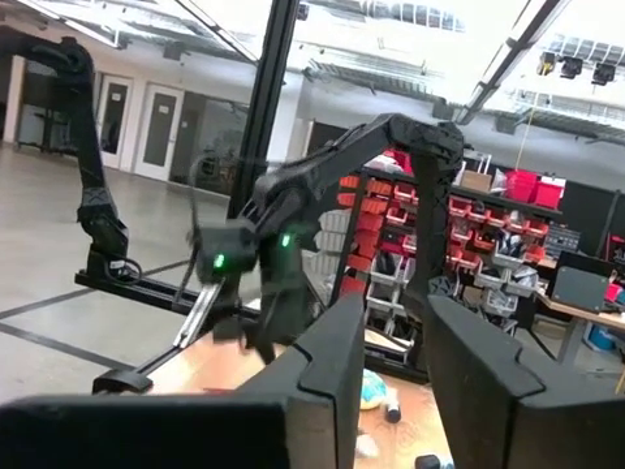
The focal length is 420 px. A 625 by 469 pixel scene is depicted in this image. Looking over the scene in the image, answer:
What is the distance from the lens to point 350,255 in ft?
9.03

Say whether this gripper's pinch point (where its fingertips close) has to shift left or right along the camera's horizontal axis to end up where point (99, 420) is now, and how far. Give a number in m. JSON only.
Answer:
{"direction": "left", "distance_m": 0.039}

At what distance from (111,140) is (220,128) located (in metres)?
1.34

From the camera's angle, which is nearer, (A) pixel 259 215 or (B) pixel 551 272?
(A) pixel 259 215

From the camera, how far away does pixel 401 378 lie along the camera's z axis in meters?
0.69

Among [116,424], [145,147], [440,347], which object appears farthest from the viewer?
[145,147]

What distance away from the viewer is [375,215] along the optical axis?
2560 mm

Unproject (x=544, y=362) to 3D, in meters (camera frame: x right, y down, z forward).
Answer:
(0.038, 0.021, 0.064)

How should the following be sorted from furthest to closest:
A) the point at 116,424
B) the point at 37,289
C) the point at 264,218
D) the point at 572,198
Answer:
the point at 572,198, the point at 37,289, the point at 264,218, the point at 116,424

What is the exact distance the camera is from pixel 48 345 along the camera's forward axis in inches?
84.50

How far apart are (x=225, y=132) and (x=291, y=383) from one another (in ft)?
17.99

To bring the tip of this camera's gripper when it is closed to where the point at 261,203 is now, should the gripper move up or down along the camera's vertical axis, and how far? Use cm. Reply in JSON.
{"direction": "up", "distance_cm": 5.7}

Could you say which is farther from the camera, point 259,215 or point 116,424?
point 259,215

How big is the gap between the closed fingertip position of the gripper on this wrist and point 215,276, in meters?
0.43

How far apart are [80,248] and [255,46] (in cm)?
291.1

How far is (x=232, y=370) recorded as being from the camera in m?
0.61

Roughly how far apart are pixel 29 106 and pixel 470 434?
6.50 metres

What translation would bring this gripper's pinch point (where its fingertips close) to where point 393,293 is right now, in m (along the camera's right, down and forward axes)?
(0.455, 0.324, 2.302)

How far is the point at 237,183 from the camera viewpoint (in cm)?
70.8

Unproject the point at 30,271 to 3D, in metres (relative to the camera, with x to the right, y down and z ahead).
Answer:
(-1.901, 0.252, 3.020)

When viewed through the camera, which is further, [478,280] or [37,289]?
[37,289]

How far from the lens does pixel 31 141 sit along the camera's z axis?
5430 mm

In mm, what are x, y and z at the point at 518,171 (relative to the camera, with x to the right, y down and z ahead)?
(1090, -334, 2125)

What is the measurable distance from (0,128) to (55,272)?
326.9cm

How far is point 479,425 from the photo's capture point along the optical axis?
0.222ft

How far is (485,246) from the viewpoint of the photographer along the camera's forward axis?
2135 mm

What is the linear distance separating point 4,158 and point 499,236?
5.88 m
